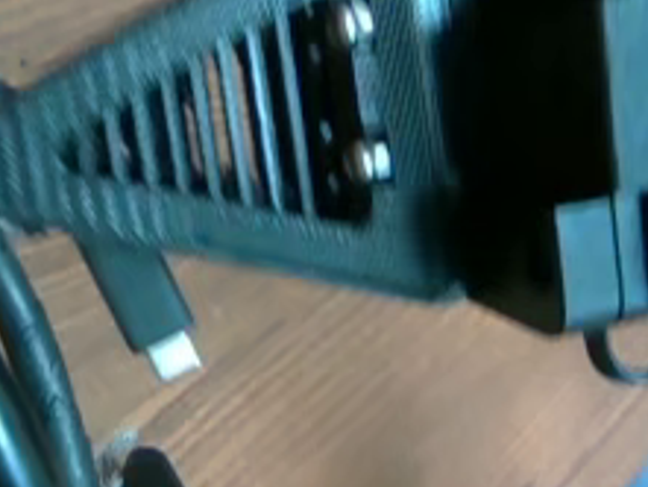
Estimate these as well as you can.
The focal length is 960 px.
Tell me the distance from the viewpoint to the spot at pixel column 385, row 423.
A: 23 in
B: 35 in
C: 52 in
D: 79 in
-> A
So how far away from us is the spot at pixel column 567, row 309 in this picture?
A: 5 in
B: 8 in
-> A
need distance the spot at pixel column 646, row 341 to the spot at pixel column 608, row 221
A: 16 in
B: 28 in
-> B
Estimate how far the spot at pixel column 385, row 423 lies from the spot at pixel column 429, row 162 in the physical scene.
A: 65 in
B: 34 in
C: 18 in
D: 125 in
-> C
